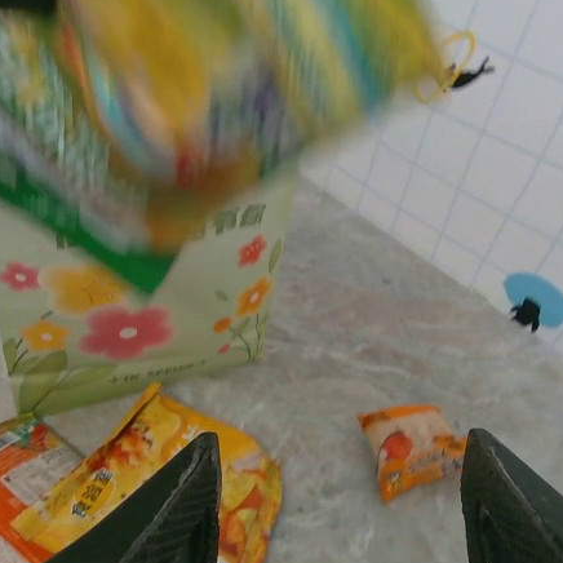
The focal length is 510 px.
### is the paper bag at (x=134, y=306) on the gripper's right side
no

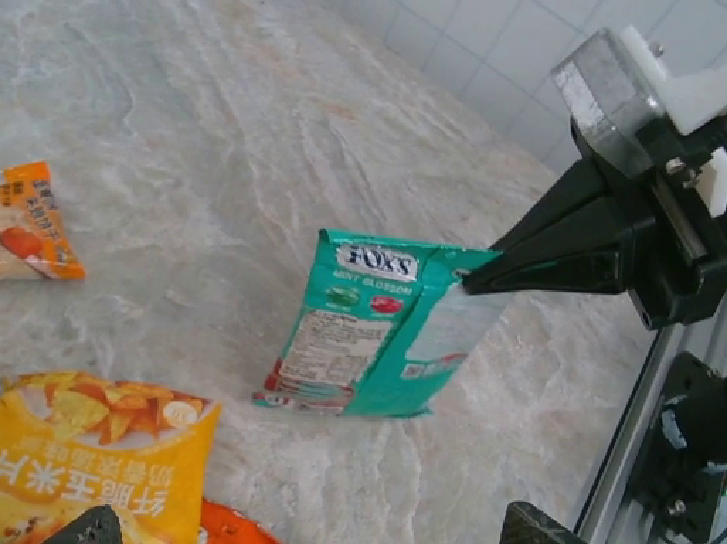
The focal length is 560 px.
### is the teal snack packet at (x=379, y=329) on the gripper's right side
yes

